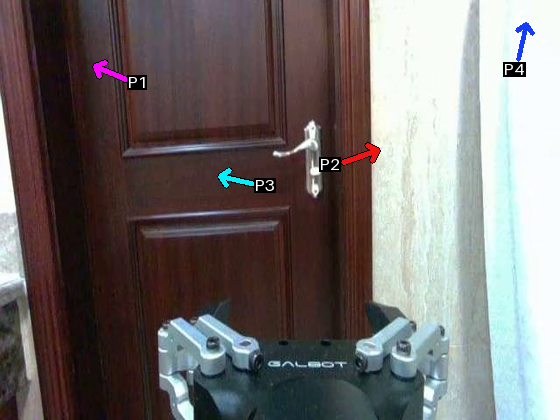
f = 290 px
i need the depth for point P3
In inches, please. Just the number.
30.2
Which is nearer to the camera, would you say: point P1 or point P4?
point P4
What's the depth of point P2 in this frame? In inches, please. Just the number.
25.7
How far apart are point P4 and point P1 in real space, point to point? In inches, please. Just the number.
40.2
